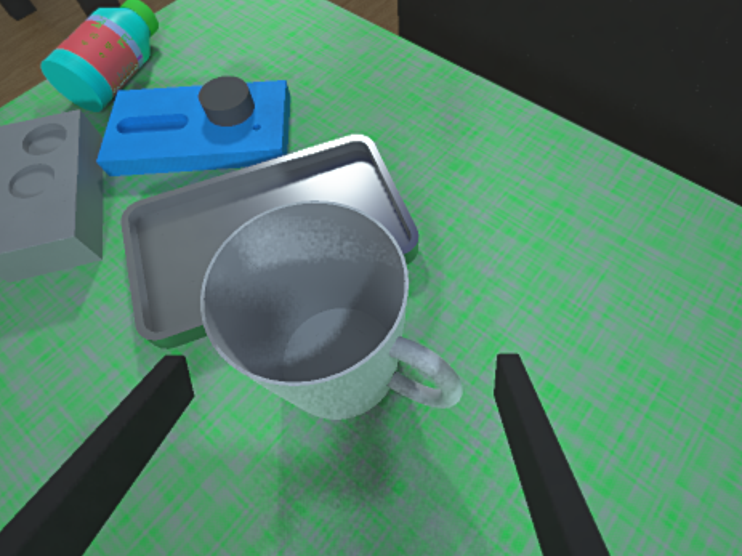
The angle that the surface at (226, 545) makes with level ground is 0°.
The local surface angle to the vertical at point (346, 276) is 4°.
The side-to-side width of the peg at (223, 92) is 3.9 cm.
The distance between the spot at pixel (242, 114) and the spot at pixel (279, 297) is 18.0 cm.
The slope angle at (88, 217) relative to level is 90°.
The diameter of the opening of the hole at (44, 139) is 3.2 cm.
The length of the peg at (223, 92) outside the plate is 1.6 cm.
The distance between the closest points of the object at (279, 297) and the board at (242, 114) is 13.4 cm.
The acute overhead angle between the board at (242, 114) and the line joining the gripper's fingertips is 4°.
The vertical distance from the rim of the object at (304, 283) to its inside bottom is 10.3 cm.
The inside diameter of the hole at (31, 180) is 3.1 cm.
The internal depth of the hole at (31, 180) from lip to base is 0.3 cm.
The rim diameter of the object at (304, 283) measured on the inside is 8.5 cm.
